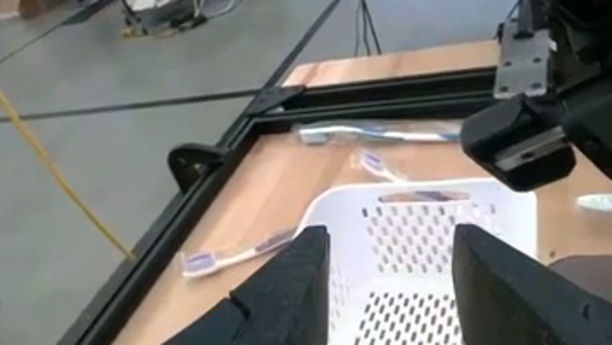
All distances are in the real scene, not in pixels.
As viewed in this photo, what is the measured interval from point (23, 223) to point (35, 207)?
10.7 cm

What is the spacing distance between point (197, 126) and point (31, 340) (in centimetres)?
122.9

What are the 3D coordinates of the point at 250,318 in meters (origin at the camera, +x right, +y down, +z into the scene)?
(-0.007, 0.018, 0.070)

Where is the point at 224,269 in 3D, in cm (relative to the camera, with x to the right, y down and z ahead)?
(-6.8, 8.3, 48.5)

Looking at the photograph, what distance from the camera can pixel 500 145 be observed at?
0.245m

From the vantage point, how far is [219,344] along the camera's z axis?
6.4 cm

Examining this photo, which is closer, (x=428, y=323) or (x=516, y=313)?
(x=516, y=313)

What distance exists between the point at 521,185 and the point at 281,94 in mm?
446

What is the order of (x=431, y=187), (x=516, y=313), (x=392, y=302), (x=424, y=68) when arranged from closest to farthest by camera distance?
1. (x=516, y=313)
2. (x=431, y=187)
3. (x=392, y=302)
4. (x=424, y=68)

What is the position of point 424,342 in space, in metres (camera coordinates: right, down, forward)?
(0.076, 0.108, 0.358)

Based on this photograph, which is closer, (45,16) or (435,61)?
(435,61)

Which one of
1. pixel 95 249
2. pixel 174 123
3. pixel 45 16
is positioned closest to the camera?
pixel 95 249

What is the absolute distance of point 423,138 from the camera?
0.541 m

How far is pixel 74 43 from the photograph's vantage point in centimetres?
472.3

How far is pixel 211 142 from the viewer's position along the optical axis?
100.65 inches

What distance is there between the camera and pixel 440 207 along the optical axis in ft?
1.169

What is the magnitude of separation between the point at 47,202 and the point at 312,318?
2777mm

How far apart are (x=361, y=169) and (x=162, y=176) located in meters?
2.020

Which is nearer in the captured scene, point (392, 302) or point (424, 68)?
point (392, 302)

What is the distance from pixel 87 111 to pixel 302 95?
3.006 meters

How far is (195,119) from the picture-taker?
280.6 centimetres

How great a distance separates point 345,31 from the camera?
311.1 cm

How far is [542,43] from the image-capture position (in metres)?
0.572
